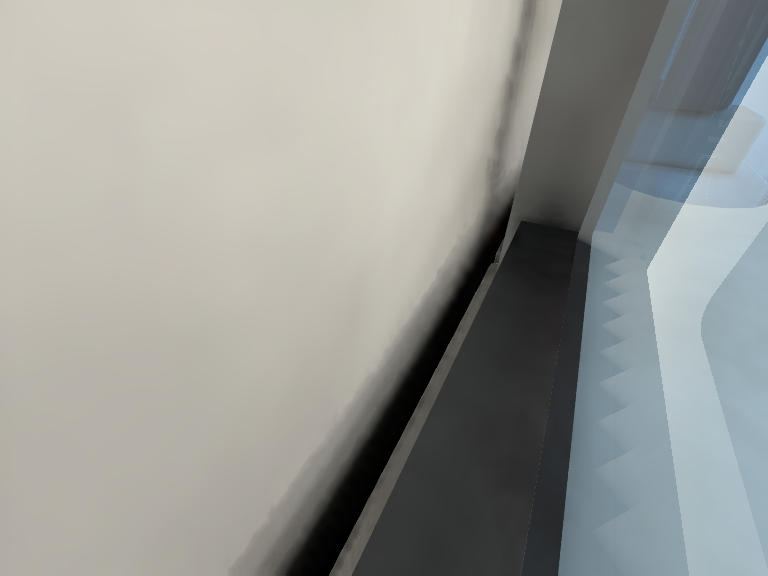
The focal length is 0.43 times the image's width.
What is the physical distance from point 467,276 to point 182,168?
616 mm

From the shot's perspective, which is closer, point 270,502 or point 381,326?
point 270,502

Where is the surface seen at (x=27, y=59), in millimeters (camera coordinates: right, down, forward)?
(-81, -52, 77)

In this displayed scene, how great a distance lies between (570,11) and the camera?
423 millimetres

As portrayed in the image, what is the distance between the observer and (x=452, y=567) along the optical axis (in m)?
0.21

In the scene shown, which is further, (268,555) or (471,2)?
(471,2)

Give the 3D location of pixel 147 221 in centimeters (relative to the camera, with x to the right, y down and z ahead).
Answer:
(-7.6, -2.1, 11.1)

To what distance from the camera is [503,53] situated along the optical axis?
439mm

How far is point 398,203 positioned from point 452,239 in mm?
219

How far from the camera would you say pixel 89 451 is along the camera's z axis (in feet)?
0.38

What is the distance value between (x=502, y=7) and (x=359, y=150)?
320 mm

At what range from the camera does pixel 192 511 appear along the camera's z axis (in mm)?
169

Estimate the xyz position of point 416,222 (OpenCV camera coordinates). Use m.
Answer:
(0.032, -0.064, 0.333)

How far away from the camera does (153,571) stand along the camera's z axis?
6.19 inches

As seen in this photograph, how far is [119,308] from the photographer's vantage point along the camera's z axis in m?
0.11

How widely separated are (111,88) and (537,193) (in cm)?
57.1

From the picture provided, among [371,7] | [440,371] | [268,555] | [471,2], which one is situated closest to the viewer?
[371,7]

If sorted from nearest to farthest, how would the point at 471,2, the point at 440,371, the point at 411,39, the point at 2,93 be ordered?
the point at 2,93 → the point at 411,39 → the point at 471,2 → the point at 440,371

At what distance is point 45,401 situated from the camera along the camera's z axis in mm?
100

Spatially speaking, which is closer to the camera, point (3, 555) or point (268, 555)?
point (3, 555)

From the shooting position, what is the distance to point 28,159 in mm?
82

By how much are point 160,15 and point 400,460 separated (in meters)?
0.40

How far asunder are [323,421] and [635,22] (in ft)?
1.82
